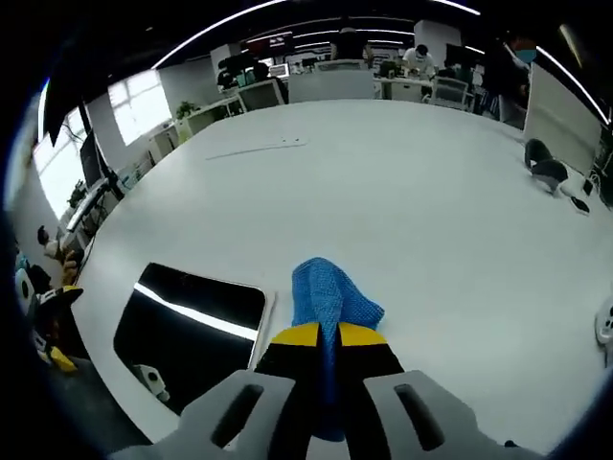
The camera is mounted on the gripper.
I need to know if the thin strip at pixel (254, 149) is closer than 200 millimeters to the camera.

Nope

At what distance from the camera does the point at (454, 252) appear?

Approximately 186 millimeters

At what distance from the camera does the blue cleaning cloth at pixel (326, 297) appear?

Approximately 106 millimeters

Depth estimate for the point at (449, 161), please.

Approximately 322 millimeters

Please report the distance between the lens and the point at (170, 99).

Approximately 2887 millimeters

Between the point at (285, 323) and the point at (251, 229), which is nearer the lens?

The point at (285, 323)

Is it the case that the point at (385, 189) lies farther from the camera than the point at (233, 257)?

Yep

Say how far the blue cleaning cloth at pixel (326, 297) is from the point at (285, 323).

Approximately 77 millimeters

